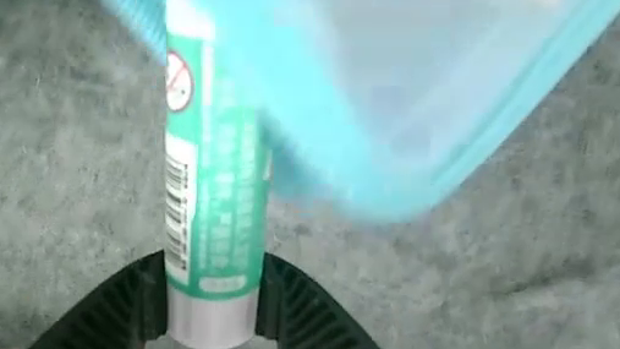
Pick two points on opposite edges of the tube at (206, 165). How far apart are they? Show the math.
True size ≈ 2.1 cm
Opposite edges: (166, 165), (271, 165)
Apparent size = 271 − 166 = 105 px
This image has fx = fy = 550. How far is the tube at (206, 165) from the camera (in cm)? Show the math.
Depth = focal length × true size ÷ apparent size = 550 × 2.1 ÷ 105 = 11.0 cm
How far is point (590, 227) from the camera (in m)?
0.21
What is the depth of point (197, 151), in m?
0.10
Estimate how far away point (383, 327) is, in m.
0.23
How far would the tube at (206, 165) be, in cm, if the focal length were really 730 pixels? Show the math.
Depth = focal length × true size ÷ apparent size = 730 × 2.1 ÷ 105 = 14.6 cm
